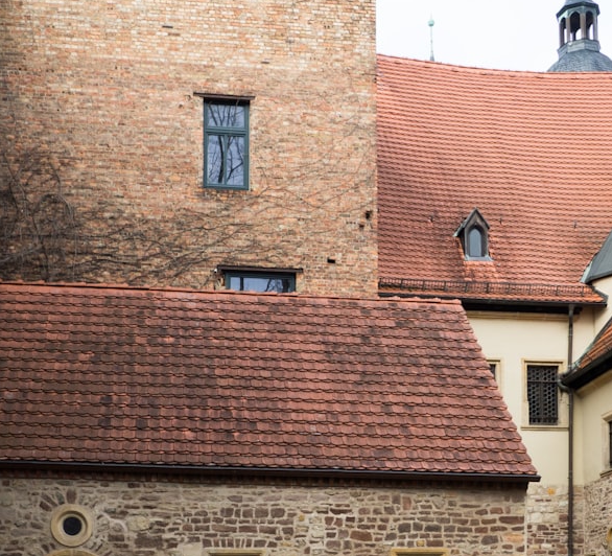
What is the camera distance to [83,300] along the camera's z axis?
18271mm

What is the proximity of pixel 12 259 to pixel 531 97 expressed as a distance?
43.3ft

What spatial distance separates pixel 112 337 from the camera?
58.1 feet

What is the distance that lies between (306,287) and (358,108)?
3009 mm

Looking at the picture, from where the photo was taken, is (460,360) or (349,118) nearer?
(460,360)

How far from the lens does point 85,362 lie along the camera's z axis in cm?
1718

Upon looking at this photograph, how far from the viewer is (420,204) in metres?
27.2

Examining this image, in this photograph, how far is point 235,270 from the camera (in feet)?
74.9

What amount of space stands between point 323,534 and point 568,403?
35.8 feet

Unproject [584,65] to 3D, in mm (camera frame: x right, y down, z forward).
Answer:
(8428, -6435, 44826)

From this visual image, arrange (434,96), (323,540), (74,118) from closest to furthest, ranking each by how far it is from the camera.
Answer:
(323,540) → (74,118) → (434,96)

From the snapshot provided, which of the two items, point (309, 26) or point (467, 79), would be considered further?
point (467, 79)

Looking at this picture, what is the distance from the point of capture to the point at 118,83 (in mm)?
22980

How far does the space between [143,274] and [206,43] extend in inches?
149

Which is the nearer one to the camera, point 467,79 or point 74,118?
point 74,118

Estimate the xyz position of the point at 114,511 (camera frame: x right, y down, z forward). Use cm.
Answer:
(-204, 248, 1577)

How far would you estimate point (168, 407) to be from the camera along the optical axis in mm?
16661

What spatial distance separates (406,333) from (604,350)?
653cm

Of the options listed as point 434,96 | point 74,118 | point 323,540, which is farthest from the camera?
point 434,96

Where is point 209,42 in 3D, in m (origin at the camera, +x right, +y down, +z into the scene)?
(-1.50, -3.66, 23.22)

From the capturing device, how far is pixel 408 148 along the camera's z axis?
28.5 metres

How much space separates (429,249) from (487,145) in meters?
3.92

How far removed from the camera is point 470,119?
29.9 m
